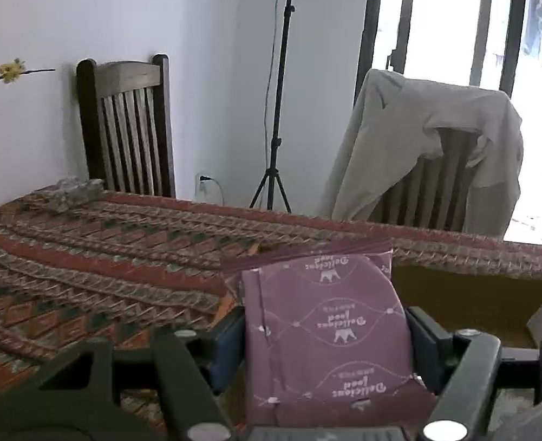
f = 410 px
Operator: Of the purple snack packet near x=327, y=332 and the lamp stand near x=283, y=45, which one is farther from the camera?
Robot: lamp stand
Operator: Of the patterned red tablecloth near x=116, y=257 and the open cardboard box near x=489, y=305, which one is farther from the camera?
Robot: patterned red tablecloth
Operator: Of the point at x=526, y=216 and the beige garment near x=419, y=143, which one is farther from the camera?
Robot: point at x=526, y=216
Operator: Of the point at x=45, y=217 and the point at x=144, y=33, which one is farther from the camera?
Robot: point at x=144, y=33
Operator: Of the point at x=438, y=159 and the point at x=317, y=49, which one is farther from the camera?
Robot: point at x=317, y=49
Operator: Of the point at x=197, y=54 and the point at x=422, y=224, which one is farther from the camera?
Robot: point at x=197, y=54
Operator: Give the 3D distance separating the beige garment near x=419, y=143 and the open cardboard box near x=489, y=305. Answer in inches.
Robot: 31.2
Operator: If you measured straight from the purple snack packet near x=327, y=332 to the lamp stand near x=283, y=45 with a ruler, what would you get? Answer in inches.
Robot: 63.5
